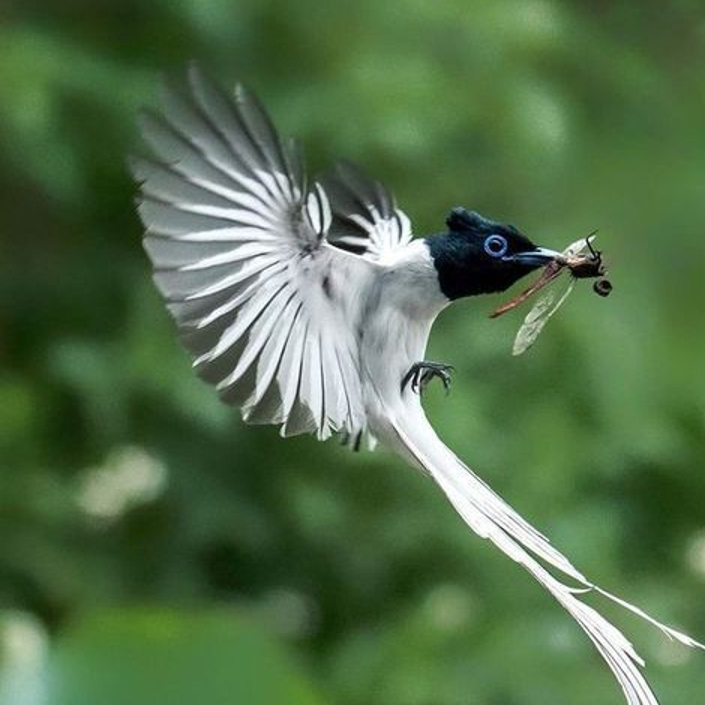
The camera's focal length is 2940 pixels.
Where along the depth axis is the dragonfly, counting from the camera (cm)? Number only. 88.9
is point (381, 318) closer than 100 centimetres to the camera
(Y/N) Y
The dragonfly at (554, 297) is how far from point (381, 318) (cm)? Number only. 7.7
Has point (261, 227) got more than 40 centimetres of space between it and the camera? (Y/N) Y
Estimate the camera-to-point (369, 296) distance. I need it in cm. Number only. 84.9
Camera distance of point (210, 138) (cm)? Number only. 87.2
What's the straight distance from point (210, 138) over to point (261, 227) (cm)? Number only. 4.1
